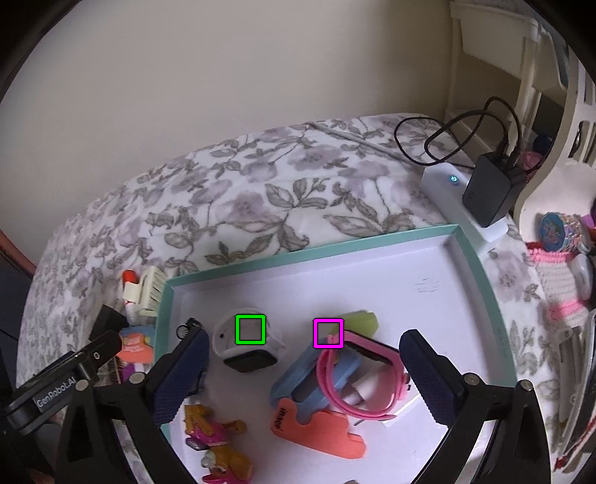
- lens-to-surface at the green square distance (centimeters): 19.0
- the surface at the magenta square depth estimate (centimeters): 17.9
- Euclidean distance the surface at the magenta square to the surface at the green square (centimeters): 6.8
